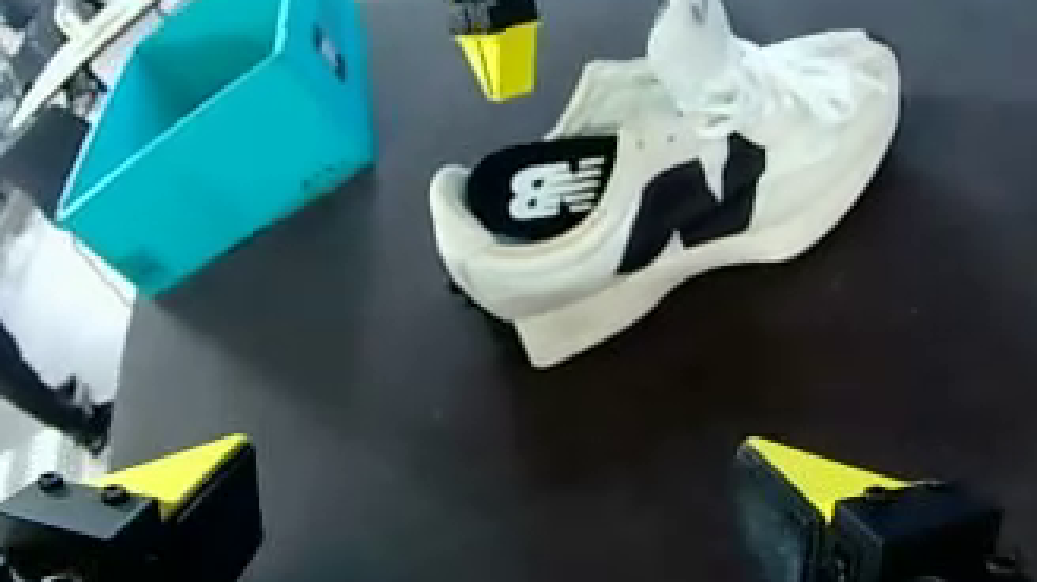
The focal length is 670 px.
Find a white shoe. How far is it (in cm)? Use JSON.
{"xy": [747, 147], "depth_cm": 32.6}
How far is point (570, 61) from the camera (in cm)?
55.6
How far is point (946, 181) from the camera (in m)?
0.325
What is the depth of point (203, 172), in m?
0.556
